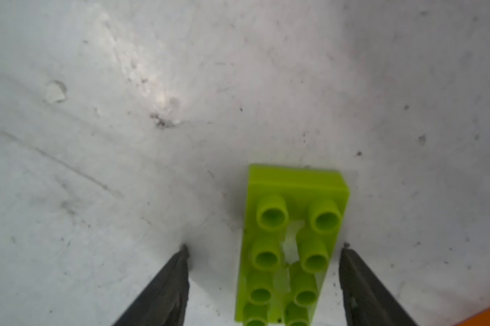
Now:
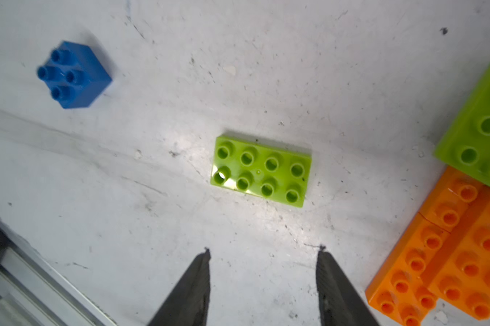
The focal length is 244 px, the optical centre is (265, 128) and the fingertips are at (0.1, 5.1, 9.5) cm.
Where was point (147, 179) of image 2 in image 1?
[76, 155]
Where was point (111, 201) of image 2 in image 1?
out of view
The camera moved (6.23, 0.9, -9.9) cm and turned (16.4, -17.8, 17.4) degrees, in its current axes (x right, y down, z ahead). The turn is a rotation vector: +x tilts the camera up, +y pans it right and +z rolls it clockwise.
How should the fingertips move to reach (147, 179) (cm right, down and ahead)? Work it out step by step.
Match in image 1: (76, 155)
Lens distortion: small
Without the rotation = (76, 155) rotated by (-16.4, 17.8, -17.4) degrees = (189, 261)
Disparity in y = 261 - 179 = 82 px
Pixels from centre = 261 - 128 = 133 px
Depth = (focal length · move down - pixels from centre · move ahead) / disparity = (244 · 0.9 - 133 · (-9.9)) / 82 = (219.6 - (-1316.7)) / 82 = 1536.3 / 82 = 18.7 cm
Right of the camera ≈ -9.1 cm
Down from the camera ≈ 3.7 cm
From the fingertips = (right, down, depth) - fingertips = (-9.1, 3.7, 18.7) - (0.1, 5.1, 9.5) = (-9.2, -1.4, 9.2) cm
Would the fingertips close on that exact spot? no
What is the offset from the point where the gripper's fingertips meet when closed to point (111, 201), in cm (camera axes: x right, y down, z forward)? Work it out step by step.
Match in image 1: out of view, so can't triangulate
Depth ≈ 19.0 cm
Right of the camera ≈ -12.0 cm
Down from the camera ≈ 5.3 cm
From the fingertips = (right, down, depth) - fingertips = (-12.0, 5.3, 19.0) - (0.1, 5.1, 9.5) = (-12.1, 0.2, 9.5) cm
Would the fingertips close on that exact spot? no
